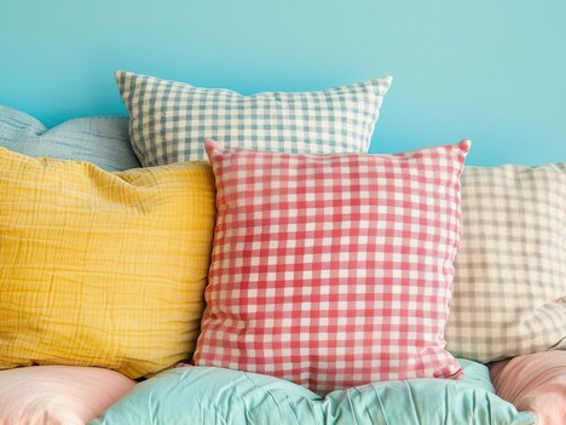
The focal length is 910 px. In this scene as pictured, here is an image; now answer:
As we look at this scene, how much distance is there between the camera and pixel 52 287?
1.53 meters

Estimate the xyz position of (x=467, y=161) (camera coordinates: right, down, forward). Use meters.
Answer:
(0.41, -0.11, 2.03)

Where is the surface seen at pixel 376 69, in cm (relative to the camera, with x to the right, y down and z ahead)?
(21, -32, 202)

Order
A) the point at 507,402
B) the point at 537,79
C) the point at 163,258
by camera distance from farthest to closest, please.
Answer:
the point at 537,79 > the point at 163,258 > the point at 507,402

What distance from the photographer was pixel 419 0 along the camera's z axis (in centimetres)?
200

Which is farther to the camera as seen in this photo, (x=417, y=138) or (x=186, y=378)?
(x=417, y=138)

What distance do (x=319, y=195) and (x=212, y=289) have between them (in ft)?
0.83

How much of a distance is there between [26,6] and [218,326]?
95 centimetres

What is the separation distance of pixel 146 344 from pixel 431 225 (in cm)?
53

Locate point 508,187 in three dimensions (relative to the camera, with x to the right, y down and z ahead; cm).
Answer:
(42, -5, 171)

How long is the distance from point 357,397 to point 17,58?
1189mm

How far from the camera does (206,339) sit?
156 cm

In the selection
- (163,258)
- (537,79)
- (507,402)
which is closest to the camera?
(507,402)

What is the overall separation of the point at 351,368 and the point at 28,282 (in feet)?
1.85

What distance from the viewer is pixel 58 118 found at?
81.1 inches

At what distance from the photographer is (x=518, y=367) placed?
156 centimetres

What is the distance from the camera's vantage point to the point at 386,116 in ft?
6.68

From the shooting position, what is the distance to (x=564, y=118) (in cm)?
202

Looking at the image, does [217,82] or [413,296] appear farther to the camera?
[217,82]

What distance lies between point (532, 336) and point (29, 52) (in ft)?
4.10

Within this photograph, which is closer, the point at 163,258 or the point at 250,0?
the point at 163,258

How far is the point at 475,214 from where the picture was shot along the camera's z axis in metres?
1.69

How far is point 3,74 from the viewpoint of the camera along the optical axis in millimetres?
2057
